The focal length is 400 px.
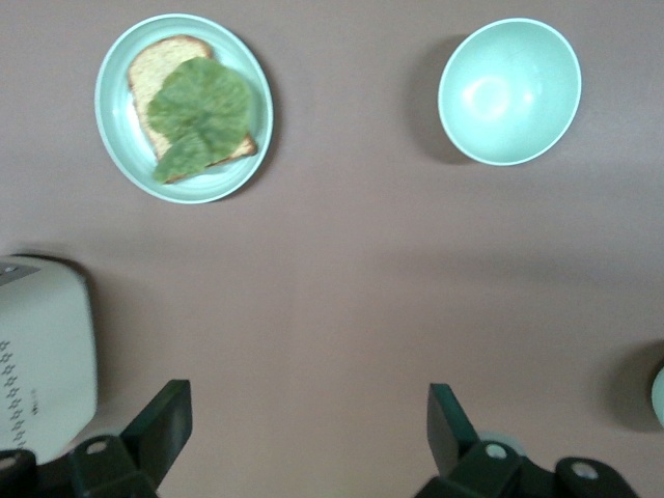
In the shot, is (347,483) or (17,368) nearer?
(17,368)

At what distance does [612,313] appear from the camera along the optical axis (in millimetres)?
494

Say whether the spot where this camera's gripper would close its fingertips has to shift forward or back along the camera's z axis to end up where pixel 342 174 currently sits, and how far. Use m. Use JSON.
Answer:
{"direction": "forward", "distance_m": 0.305}

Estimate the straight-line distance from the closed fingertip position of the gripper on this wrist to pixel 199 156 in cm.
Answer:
34.5

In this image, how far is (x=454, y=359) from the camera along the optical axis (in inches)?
20.62

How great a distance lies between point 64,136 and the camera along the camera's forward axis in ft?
1.565

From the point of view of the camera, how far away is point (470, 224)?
476 millimetres

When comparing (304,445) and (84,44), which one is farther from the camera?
(304,445)

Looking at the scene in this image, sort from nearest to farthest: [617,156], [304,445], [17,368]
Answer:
[17,368] < [617,156] < [304,445]

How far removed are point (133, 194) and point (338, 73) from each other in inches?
11.27

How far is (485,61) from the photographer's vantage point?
41.4 cm

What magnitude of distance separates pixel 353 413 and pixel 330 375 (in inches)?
2.65

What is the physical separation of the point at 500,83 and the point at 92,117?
46.4 centimetres

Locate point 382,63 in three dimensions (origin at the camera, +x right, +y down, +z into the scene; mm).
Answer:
(51, -206, 435)

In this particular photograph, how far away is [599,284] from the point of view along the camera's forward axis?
486 mm

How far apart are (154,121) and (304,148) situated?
16.6 cm

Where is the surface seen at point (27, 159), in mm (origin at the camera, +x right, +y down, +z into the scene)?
(-376, -115, 487)

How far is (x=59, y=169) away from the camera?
488 millimetres

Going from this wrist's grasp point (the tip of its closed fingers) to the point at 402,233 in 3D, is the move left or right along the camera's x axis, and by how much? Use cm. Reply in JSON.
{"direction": "right", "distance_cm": 9.0}

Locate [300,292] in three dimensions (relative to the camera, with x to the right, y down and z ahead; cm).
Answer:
(-4.4, 4.9, 51.2)

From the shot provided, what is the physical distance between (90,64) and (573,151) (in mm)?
555

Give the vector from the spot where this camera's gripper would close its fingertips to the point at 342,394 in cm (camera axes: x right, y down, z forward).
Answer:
(2.1, 13.1, 38.4)

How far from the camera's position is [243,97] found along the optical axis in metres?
0.424

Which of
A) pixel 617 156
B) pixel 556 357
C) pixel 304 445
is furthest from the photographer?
pixel 304 445

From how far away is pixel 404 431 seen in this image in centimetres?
55.7

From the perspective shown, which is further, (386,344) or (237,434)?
(237,434)

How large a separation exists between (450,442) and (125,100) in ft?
1.591
